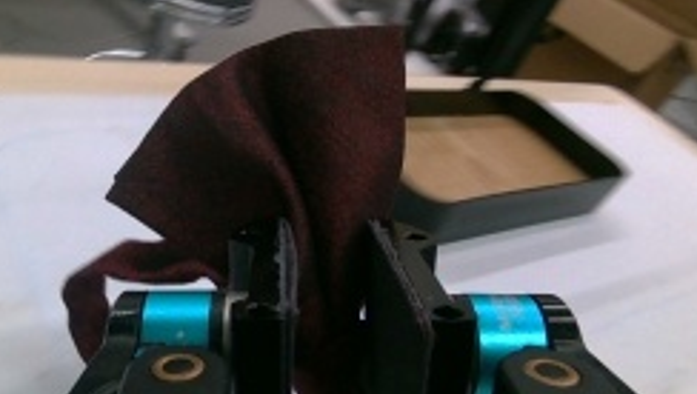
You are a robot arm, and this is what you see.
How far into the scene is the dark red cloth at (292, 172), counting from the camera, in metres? 0.095 metres
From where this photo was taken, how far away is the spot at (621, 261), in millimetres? 387 millimetres
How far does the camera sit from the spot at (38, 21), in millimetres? 1612 millimetres
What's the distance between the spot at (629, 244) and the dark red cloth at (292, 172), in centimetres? 36.7 centimetres
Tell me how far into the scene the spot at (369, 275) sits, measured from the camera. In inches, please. 3.9 inches
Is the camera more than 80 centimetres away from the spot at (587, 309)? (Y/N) N
